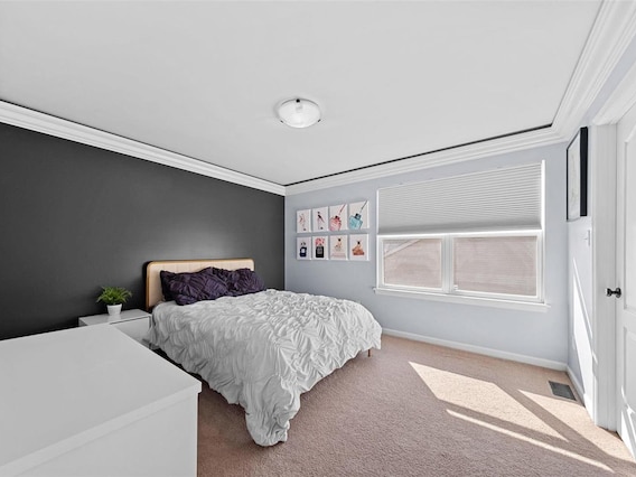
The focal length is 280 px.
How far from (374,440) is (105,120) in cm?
351

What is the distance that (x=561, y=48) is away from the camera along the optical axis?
178 cm

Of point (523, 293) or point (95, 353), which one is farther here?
point (523, 293)

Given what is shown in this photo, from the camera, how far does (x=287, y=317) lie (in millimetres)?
2609

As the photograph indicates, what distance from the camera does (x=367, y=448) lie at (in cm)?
179

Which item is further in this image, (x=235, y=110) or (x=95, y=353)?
(x=235, y=110)

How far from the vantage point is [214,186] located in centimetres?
405

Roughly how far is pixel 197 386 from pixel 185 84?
6.93 feet

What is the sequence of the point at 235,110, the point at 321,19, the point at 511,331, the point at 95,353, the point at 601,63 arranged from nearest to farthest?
the point at 95,353
the point at 321,19
the point at 601,63
the point at 235,110
the point at 511,331

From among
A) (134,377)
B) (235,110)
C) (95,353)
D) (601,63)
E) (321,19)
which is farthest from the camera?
(235,110)

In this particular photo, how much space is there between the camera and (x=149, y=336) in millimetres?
2851

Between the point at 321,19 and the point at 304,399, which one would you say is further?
the point at 304,399

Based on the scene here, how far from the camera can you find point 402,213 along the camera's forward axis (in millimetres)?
3902

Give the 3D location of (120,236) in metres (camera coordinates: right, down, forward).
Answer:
(-2.21, -0.02, 3.04)

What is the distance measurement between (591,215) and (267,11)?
8.40ft

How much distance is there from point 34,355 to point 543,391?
347 centimetres

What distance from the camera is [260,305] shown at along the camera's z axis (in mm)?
3079

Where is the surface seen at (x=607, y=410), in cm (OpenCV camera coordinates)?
(202, 120, 202)

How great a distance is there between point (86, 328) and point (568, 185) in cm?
386

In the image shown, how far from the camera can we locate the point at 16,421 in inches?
24.2

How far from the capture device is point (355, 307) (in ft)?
10.1

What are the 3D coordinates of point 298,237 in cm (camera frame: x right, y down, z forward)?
(-36, -1, 500)

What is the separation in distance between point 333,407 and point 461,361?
5.55 ft
